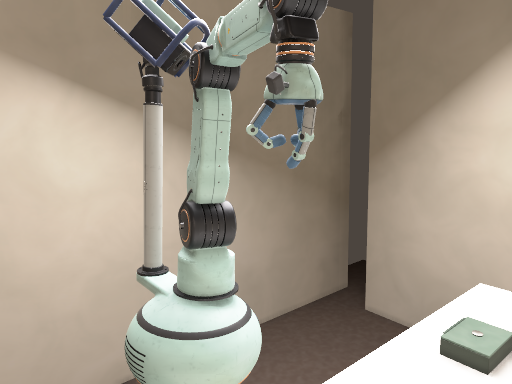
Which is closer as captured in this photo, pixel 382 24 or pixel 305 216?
pixel 382 24

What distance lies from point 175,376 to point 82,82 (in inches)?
60.95

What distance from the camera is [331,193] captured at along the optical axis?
312.5 cm

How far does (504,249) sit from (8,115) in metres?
2.627

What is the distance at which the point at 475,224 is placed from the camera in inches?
89.39

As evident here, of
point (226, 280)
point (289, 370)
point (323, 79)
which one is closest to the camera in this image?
point (226, 280)

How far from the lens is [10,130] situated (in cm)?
169.3

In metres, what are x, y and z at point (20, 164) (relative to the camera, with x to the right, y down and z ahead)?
(-1.066, -0.124, 1.731)

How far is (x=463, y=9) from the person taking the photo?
2185mm

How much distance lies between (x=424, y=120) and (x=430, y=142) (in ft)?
0.479

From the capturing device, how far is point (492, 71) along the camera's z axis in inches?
82.98

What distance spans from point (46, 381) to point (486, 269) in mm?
2475

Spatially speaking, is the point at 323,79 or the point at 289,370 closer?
the point at 289,370

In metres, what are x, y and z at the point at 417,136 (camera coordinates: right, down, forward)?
(1.050, -0.361, 2.485)

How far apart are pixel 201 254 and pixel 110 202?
125.9 centimetres

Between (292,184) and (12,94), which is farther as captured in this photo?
(292,184)

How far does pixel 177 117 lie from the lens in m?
2.190

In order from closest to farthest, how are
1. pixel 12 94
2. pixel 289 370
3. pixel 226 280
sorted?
pixel 226 280 < pixel 12 94 < pixel 289 370

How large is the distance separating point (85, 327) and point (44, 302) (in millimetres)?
259

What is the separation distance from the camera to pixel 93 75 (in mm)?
1883

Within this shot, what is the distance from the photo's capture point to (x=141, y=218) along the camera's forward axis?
2.122m

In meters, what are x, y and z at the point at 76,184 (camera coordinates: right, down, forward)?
(-0.887, -0.037, 1.890)

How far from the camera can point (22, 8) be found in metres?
1.670
